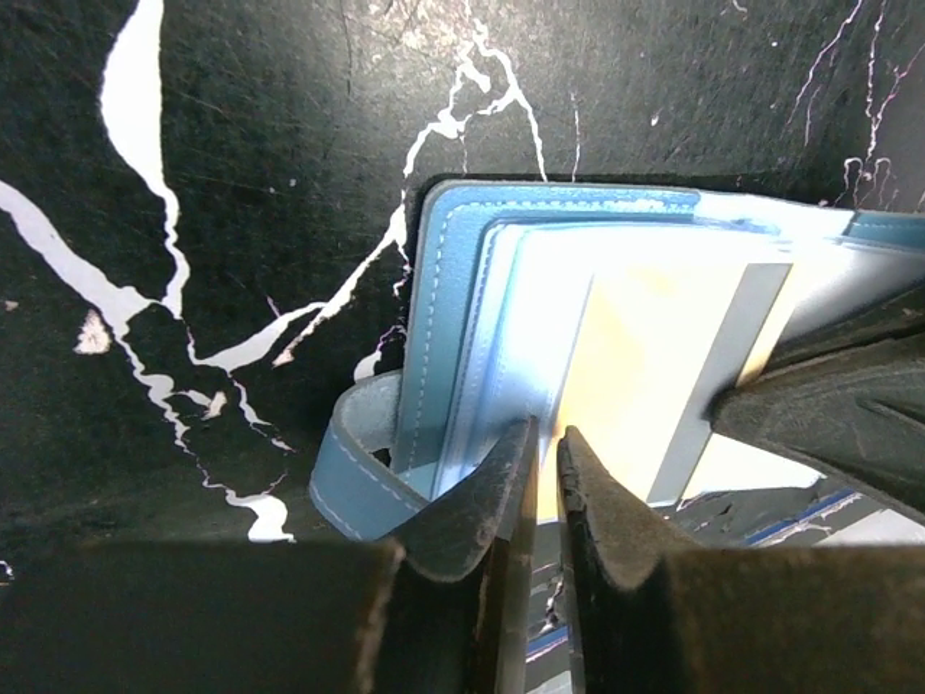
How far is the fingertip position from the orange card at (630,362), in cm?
Measured from the fingertips, the orange card at (630,362) is 2.6 centimetres away.
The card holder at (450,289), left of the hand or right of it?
Relative to my fingers, the card holder at (450,289) is on my left.
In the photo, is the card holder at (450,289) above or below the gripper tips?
The card holder at (450,289) appears above the gripper tips in the photo.
